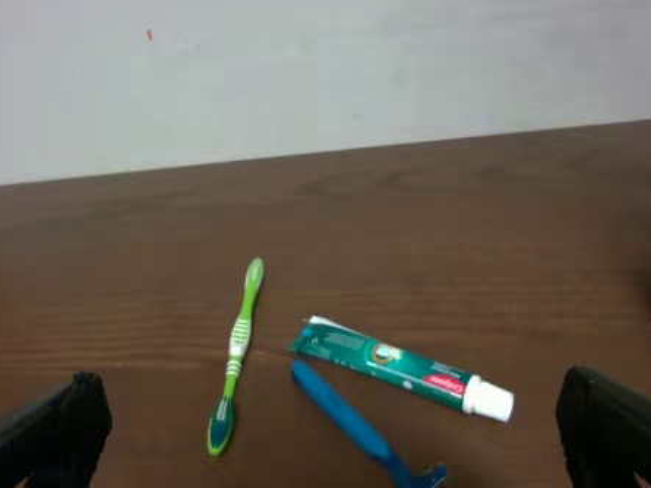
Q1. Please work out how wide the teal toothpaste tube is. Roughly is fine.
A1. 2 centimetres

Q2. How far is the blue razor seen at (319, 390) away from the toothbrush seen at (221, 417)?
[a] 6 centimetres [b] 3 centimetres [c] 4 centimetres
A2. a

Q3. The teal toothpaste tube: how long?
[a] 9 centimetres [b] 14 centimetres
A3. b

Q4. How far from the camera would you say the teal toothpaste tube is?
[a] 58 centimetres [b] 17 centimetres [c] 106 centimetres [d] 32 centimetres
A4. d

